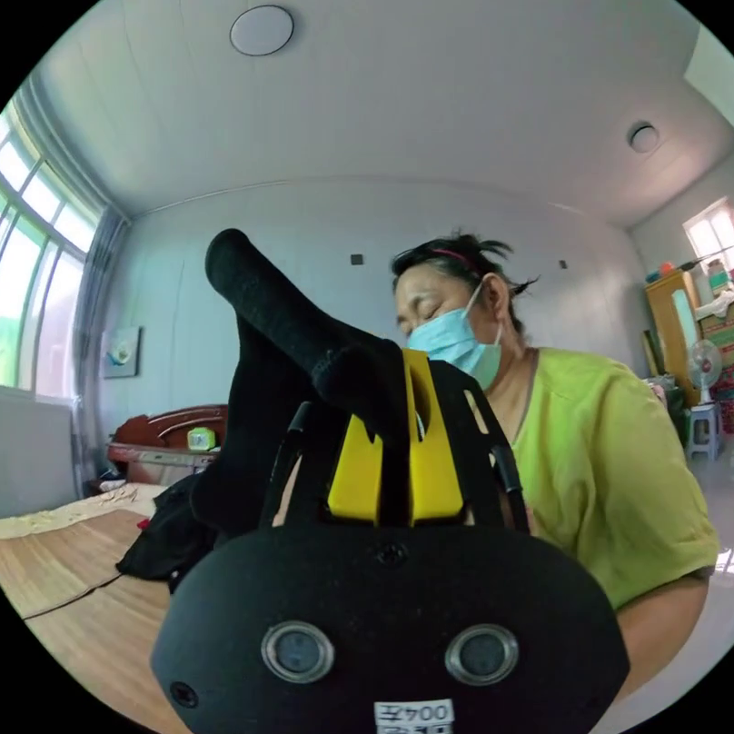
Tell me: the spot at pixel 595,303 or the spot at pixel 385,133, which is nearer the camera? Use a full sentence.
Comparing how far the spot at pixel 595,303 and the spot at pixel 385,133 are from the camera, the nearer is the spot at pixel 385,133.
Which has the larger depth value, the spot at pixel 194,230 or the spot at pixel 471,538? Use a full sentence.
Between the spot at pixel 194,230 and the spot at pixel 471,538, the object deeper in the scene is the spot at pixel 194,230.
what's the real distance the spot at pixel 595,303 to the spot at pixel 470,484
Use a full sentence.
Between the spot at pixel 595,303 and the spot at pixel 470,484, the distance is 320 cm.
Tell me the distance from the viewpoint to the spot at pixel 252,193. Use a full sentence.
From the viewpoint of this photo, the spot at pixel 252,193 is 200 cm away.
How far back from the lens is the spot at pixel 537,233? Use a full sentence.
The distance between the lens and the spot at pixel 537,233 is 208 cm.
Between the spot at pixel 385,133 and the spot at pixel 471,538, how far is it? Use a full sentence.
From the spot at pixel 471,538 to the spot at pixel 385,133 it is 239 cm.
If I'm looking through this camera, how far away is the spot at pixel 470,484? Use a full sentence.
The spot at pixel 470,484 is at a depth of 7 cm.
Please determine how far apart the spot at pixel 252,193 and the spot at pixel 537,233 are. Use a full sentence.
The distance of the spot at pixel 252,193 from the spot at pixel 537,233 is about 292 cm.
